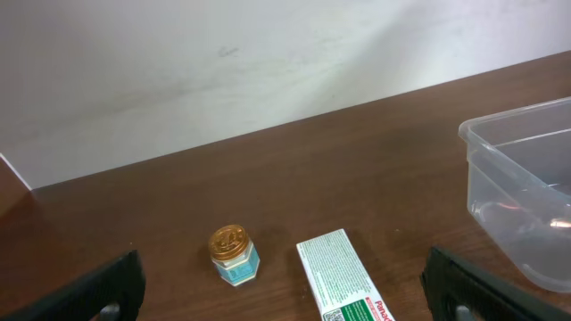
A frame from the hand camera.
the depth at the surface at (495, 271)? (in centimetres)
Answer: Maybe 24.7 centimetres.
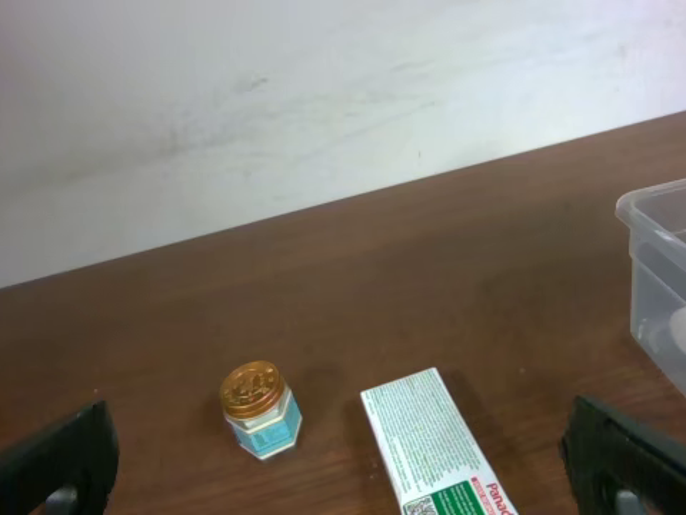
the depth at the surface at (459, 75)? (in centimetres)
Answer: Maybe 55.7 centimetres.
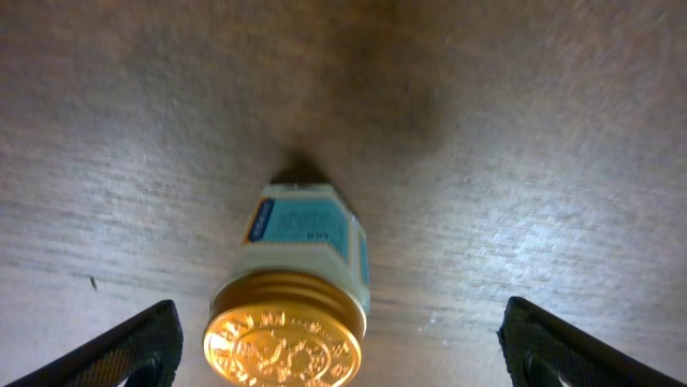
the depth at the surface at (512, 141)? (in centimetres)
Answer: Maybe 11.3 centimetres.
